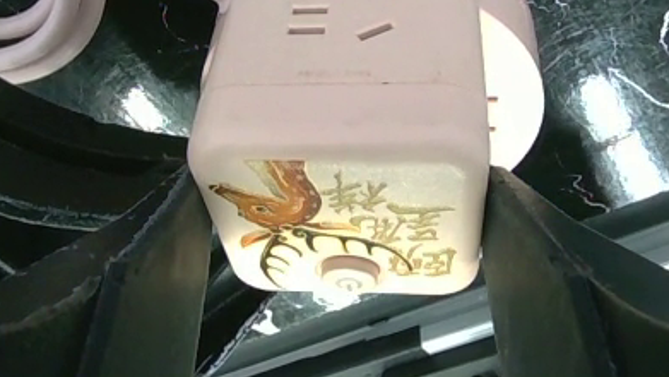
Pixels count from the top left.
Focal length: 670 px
Q: Answer true or false: in the wrist camera view, the gripper is to the left of the round pink socket at [515, 43].
Options: false | true
A: true
Q: If the round pink socket at [515, 43] were slid straight toward the cube-shaped plug at [344, 103], would it move left or right across the image?
Options: left | right
A: left
